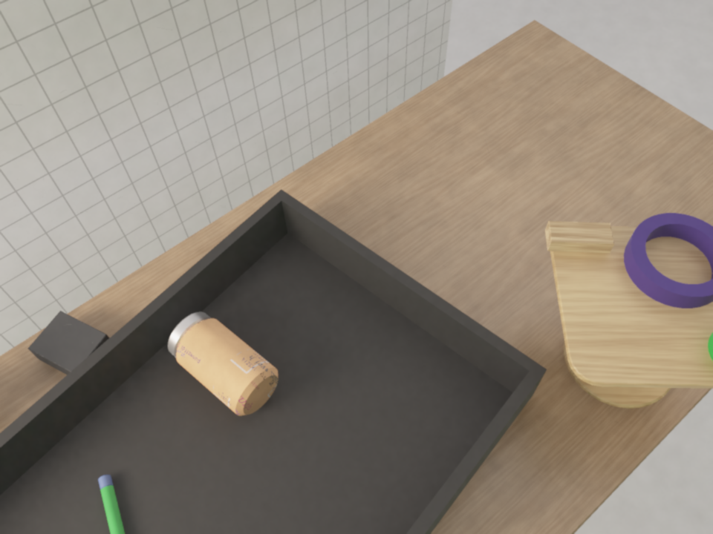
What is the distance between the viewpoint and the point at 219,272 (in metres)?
0.819

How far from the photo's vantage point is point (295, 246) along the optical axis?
88.9 centimetres

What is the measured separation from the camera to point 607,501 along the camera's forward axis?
1544 millimetres

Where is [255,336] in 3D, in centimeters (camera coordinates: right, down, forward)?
(-12.6, 8.7, 81.6)

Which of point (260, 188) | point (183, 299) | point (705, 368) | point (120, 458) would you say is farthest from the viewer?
point (260, 188)

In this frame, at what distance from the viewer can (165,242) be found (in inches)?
47.25

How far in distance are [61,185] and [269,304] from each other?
38.7cm

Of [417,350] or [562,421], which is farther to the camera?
[417,350]

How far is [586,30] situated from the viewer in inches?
97.50

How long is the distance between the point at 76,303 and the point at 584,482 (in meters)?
0.882

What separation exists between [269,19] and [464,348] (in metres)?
0.605

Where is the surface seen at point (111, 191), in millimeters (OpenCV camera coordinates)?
(-390, -120, 1035)

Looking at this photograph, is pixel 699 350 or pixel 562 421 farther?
pixel 562 421

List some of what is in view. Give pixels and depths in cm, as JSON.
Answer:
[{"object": "box", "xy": [66, 343], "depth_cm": 78.3}]

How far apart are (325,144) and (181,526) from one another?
0.838 meters

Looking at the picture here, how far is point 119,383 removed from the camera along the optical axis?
2.561 feet

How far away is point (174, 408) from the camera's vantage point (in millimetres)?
767

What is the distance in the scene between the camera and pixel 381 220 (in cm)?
91.3
